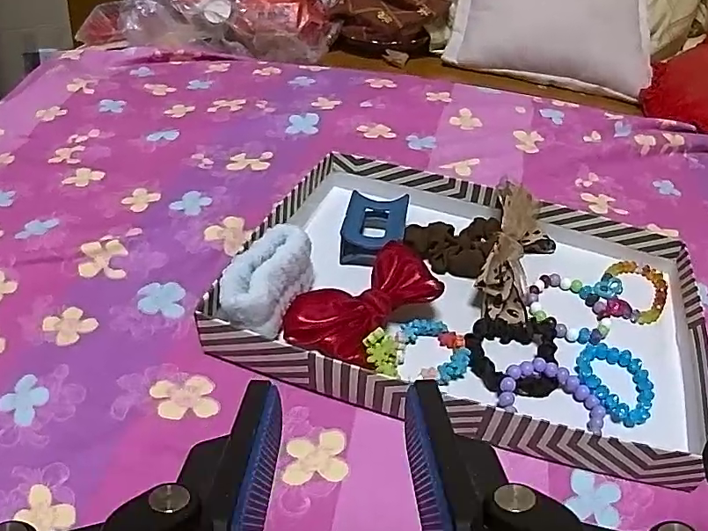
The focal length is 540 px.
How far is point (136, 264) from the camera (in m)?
0.411
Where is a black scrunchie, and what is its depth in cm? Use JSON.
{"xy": [537, 335], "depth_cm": 35.0}
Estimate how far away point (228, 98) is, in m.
0.687
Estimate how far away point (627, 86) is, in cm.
86.5
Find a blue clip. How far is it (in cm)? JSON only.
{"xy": [371, 224], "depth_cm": 43.9}
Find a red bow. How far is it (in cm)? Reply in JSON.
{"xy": [332, 323], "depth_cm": 34.0}
